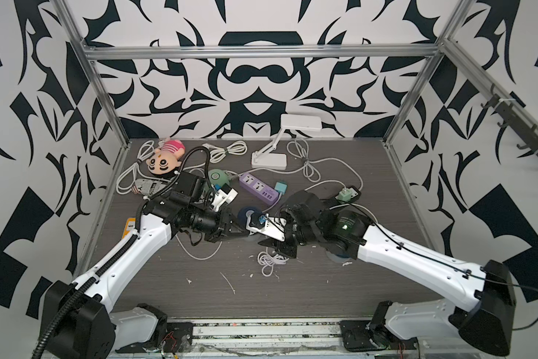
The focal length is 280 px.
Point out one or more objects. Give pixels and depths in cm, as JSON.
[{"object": "cartoon head toy", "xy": [168, 153], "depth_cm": 106.8}]
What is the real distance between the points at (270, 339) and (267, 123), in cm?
79.2
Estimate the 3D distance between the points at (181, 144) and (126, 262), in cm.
71.0
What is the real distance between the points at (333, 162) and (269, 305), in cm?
59.0
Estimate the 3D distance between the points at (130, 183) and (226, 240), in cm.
54.9
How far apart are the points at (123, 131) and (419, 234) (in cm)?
121.8
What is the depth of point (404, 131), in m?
1.17
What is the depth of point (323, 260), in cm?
89.2
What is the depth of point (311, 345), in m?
0.75
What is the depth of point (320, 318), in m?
0.78
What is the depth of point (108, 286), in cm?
42.9
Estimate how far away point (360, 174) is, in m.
1.10
